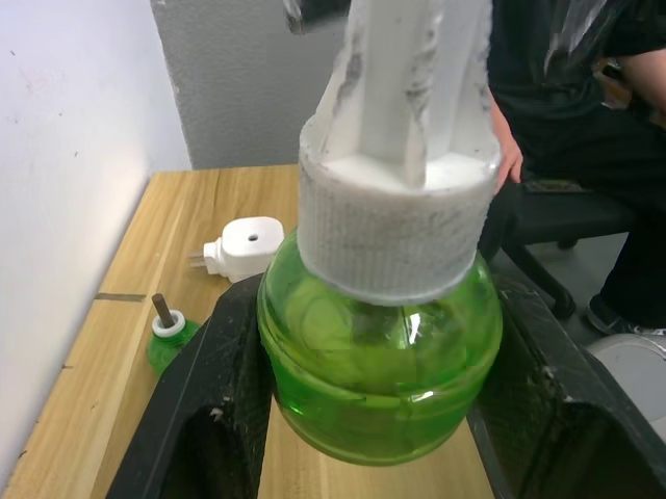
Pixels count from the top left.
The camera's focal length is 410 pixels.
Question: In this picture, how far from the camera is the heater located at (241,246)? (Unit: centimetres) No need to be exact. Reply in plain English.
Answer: The camera depth at the heater located at (241,246) is 34 cm.

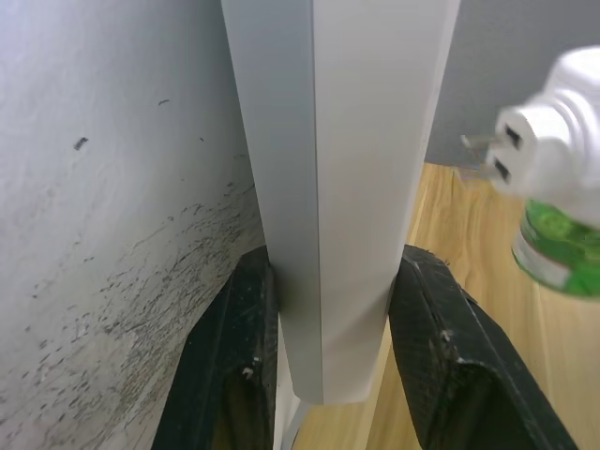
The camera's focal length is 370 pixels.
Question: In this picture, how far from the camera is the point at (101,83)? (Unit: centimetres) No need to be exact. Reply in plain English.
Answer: The camera depth at the point at (101,83) is 6 cm.

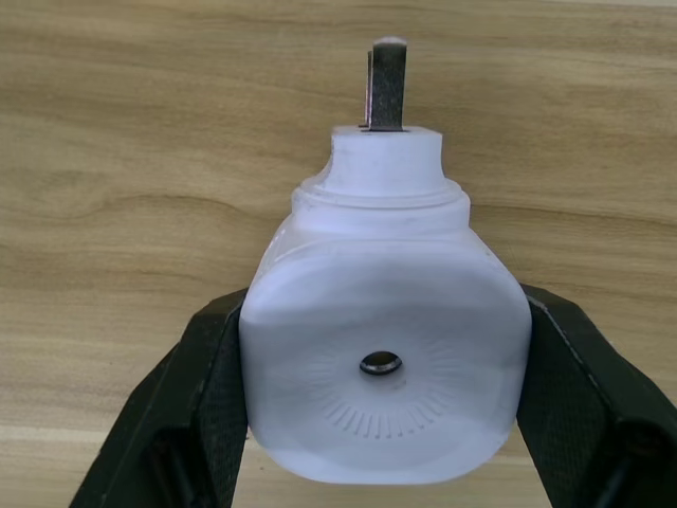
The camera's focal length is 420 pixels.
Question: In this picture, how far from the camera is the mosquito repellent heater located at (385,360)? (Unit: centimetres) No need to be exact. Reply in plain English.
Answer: The camera depth at the mosquito repellent heater located at (385,360) is 8 cm.

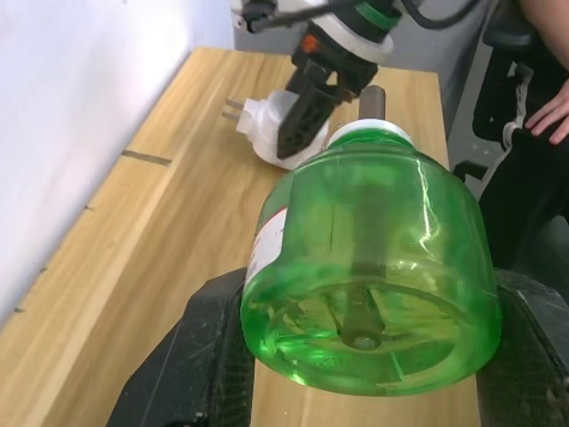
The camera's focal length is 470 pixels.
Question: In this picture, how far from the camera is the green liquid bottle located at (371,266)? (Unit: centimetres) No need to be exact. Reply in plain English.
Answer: The camera depth at the green liquid bottle located at (371,266) is 7 cm.

